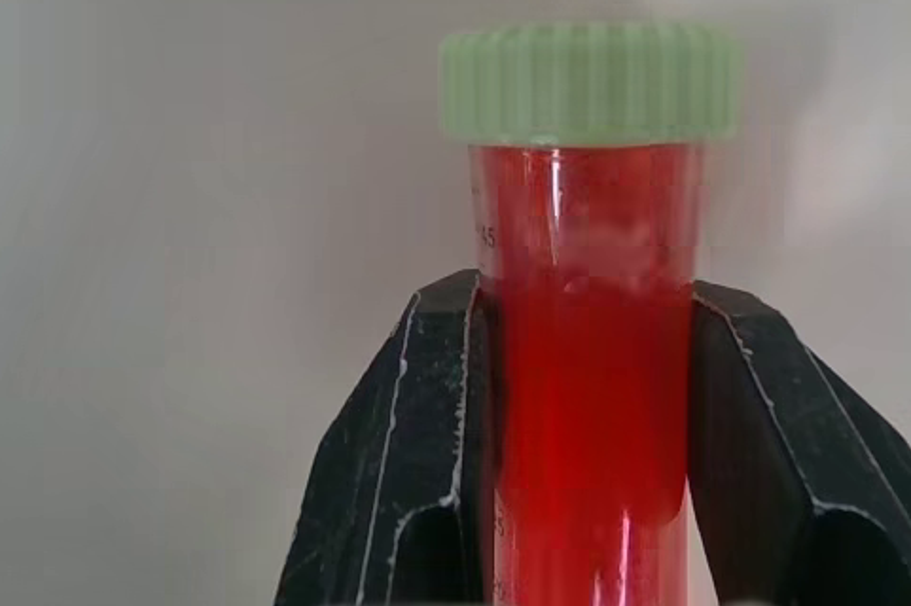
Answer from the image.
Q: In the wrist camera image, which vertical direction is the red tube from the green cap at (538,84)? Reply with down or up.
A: Down.
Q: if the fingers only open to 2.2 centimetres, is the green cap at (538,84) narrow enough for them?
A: Yes.
